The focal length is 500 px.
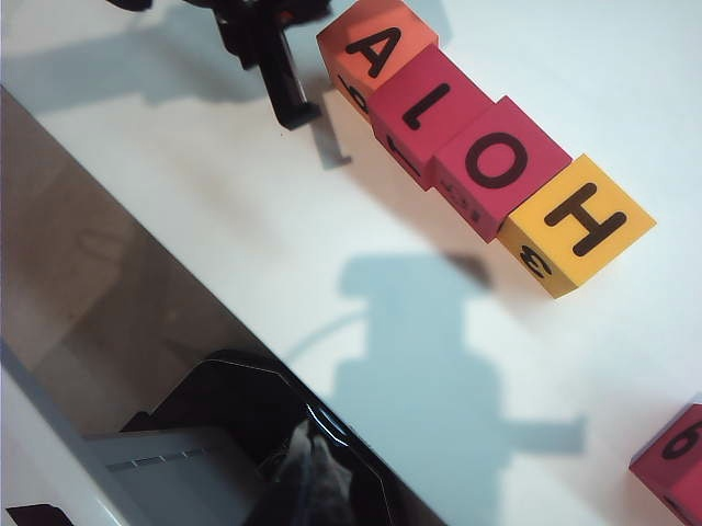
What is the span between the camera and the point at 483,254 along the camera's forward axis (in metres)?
0.304

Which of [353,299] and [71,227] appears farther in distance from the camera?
[71,227]

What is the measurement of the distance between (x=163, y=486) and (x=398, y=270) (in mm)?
463

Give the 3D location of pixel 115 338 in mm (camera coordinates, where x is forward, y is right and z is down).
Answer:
(1122, -541, 172)

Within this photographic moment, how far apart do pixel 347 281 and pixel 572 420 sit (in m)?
0.151

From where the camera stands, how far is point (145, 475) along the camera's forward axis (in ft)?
1.915

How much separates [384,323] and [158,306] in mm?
936

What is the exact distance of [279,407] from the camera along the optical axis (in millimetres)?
914

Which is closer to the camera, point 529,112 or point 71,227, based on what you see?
point 529,112

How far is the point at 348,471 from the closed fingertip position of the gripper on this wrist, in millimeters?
856

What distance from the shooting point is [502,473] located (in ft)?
0.922

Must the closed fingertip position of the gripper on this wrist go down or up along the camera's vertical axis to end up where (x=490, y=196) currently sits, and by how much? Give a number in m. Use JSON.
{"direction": "up", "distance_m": 0.071}

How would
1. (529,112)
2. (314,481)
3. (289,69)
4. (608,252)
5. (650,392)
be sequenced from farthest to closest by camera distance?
(529,112), (650,392), (608,252), (289,69), (314,481)

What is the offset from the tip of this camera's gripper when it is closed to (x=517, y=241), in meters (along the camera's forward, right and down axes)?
(0.178, 0.097, -0.048)

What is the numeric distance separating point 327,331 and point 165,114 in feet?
0.635

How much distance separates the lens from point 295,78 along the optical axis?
0.216 m

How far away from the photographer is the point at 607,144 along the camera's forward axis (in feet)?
1.002

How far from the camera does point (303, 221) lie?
324 millimetres

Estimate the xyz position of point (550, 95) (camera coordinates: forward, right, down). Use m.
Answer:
(0.316, 0.121, -0.105)

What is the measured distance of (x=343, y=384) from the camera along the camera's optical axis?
0.991 ft

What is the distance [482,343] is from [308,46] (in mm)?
231

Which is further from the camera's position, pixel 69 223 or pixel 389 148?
pixel 69 223

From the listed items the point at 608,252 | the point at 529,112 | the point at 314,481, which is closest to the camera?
the point at 314,481

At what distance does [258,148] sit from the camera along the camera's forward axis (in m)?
0.339

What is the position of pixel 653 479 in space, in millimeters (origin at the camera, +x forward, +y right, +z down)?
(247, 146, 108)

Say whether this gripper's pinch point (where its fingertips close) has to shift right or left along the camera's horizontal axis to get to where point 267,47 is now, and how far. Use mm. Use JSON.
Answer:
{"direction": "left", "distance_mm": 30}

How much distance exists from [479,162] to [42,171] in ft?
4.197
